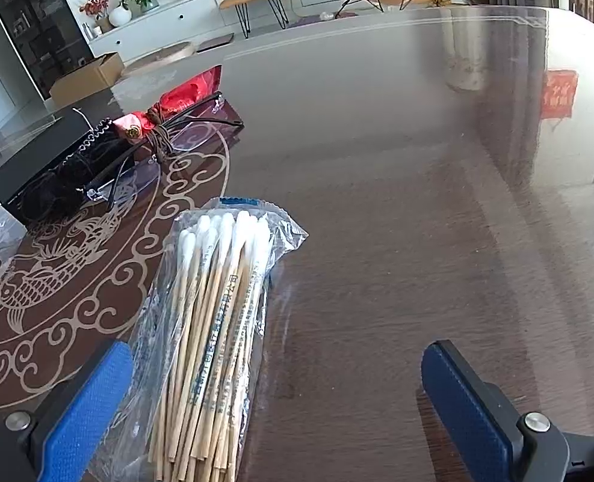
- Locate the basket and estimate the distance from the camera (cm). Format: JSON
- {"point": null, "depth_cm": null}
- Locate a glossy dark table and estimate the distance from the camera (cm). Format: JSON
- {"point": [449, 187], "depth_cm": 18.1}
